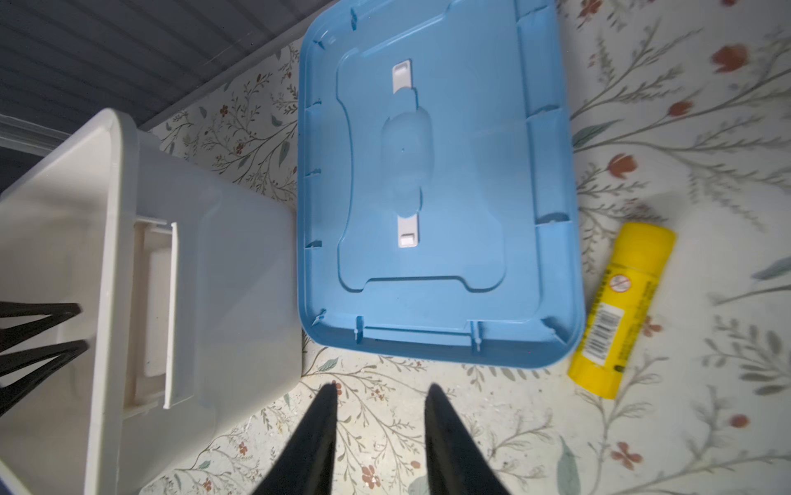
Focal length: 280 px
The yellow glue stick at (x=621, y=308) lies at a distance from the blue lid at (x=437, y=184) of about 14.5 centimeters.
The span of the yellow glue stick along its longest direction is 9.7 centimeters.
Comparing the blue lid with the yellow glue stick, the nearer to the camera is the yellow glue stick.
